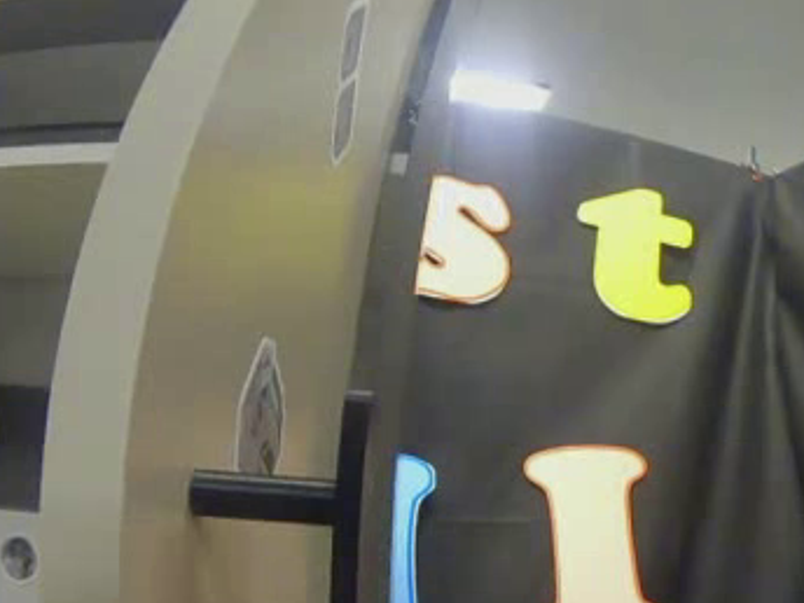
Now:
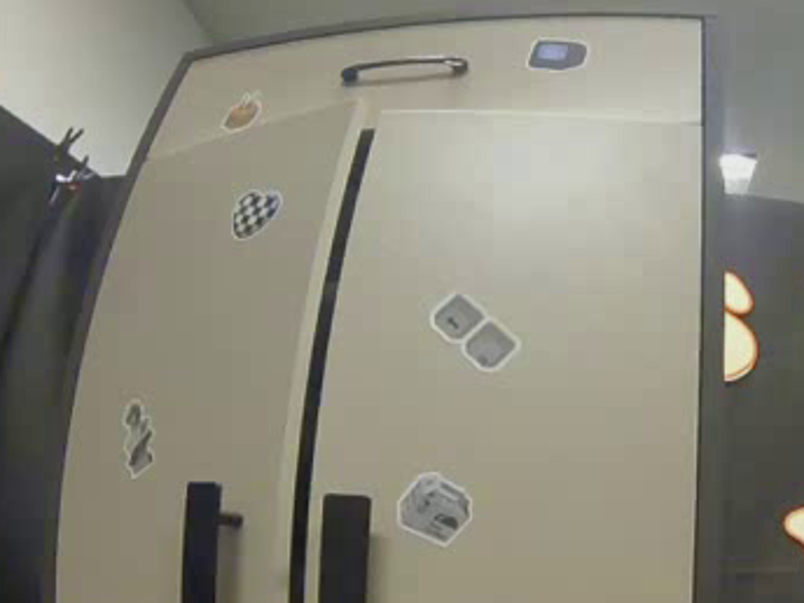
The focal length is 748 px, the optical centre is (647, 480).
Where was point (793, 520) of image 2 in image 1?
[533, 463]
